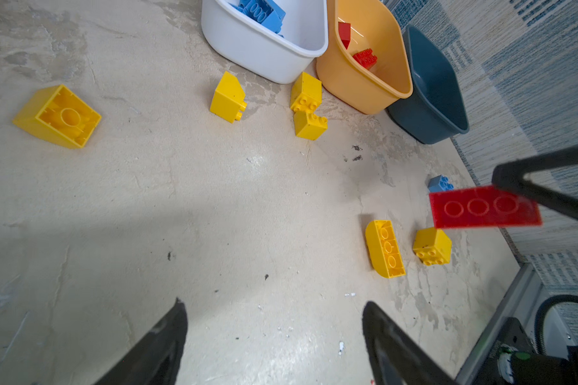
Operator: If the square yellow brick seen at (432, 246) is ranked as more distant from the camera than the red lego seen at (484, 206), is that ranking correct or wrong?
(a) correct
(b) wrong
Robot: (a) correct
Operator: If you crop this photo from the top edge downward, is the square yellow brick seen at (432, 246) the last of the two to be cut away, compared with the light blue lego seen at (438, 184)?
(a) yes
(b) no
Robot: (a) yes
